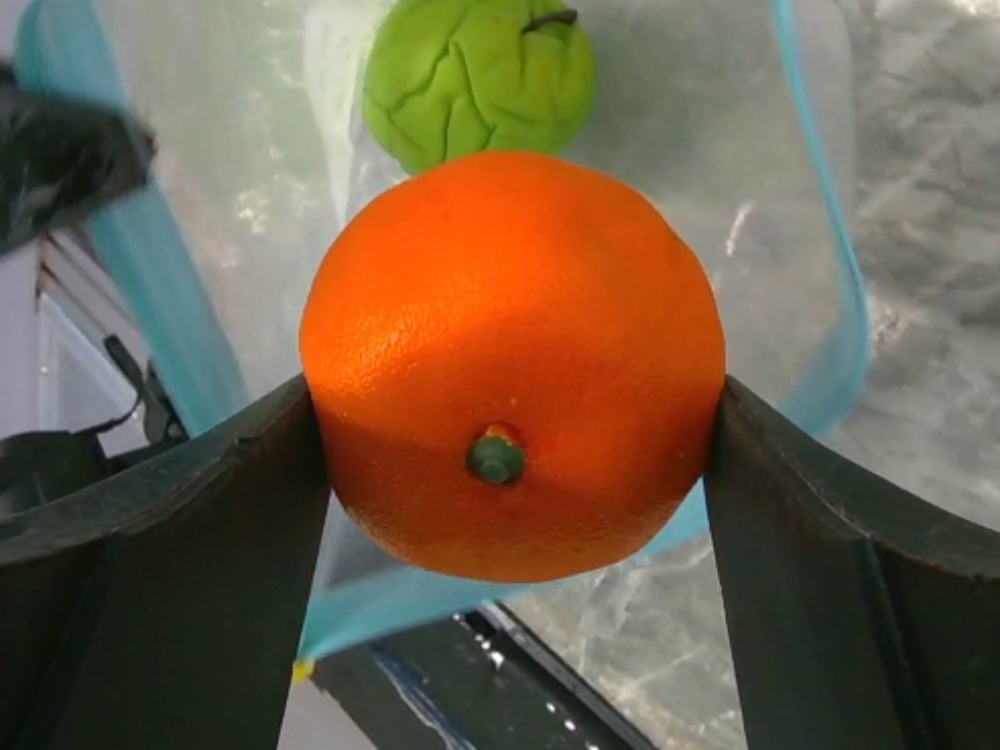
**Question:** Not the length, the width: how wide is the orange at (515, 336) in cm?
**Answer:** 6.5 centimetres.

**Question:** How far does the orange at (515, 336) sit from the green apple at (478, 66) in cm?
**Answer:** 12.6 centimetres.

